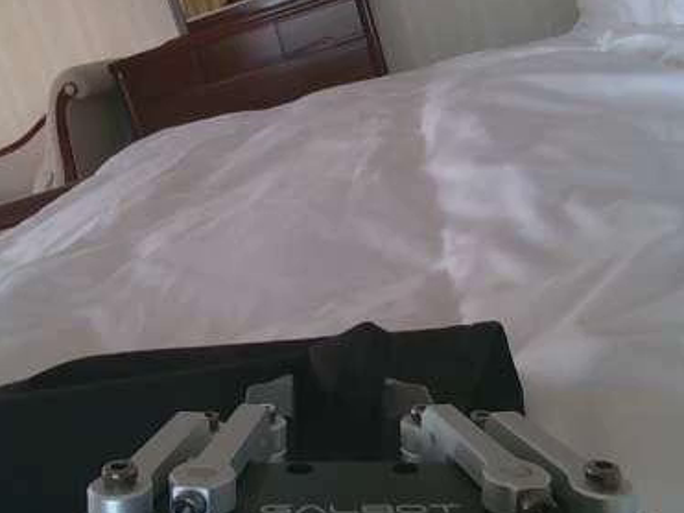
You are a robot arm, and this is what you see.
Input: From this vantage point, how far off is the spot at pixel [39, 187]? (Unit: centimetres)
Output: 324.0 centimetres
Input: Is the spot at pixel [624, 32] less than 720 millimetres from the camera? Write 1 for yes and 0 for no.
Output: 0
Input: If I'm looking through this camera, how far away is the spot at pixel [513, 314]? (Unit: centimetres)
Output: 36.3 centimetres
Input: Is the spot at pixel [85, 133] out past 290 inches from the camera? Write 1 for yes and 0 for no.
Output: 0
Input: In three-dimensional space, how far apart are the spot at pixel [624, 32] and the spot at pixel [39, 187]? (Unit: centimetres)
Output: 282.3 centimetres
